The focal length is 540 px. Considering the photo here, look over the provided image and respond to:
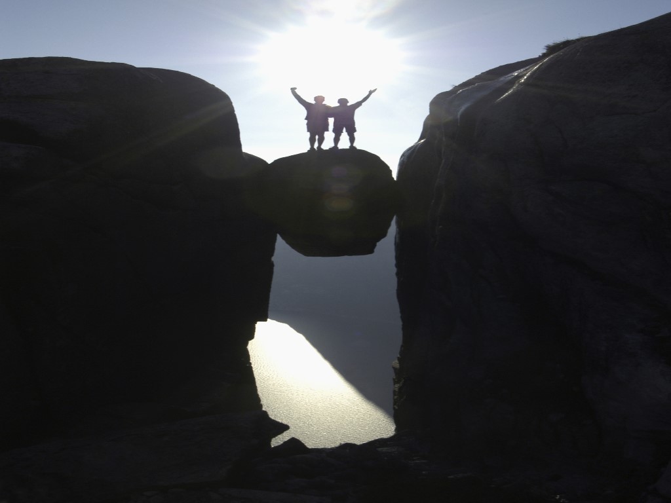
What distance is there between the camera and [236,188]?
59.1ft

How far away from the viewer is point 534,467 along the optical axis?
10.4 m

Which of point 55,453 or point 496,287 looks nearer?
point 55,453

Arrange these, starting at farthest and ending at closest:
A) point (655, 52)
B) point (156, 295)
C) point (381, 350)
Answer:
1. point (381, 350)
2. point (156, 295)
3. point (655, 52)

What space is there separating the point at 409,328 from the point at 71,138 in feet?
37.9

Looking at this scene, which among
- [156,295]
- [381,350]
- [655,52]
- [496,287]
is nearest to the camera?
[655,52]

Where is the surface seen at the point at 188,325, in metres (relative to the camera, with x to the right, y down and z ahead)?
(-4.67, 2.36, 17.00)

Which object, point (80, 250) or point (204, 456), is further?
point (80, 250)

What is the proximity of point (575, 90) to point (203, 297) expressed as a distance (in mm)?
12530

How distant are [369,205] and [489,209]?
312 inches

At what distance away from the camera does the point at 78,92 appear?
12734 millimetres

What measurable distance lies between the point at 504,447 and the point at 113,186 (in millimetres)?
10922

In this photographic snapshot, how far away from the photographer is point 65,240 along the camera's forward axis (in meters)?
12.4

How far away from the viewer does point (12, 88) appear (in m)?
12.1

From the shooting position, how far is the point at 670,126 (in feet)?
27.8

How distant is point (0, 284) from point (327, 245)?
1140 cm

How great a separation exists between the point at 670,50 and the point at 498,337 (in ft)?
20.5

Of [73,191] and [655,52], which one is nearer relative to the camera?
[655,52]

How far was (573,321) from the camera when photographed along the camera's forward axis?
982 centimetres

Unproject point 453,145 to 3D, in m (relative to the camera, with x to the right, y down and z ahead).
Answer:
(2.89, -2.58, 13.08)

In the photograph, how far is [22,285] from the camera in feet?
39.1

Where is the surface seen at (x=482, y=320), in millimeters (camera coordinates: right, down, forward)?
(3356, 1577, 12227)

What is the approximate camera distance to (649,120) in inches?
342
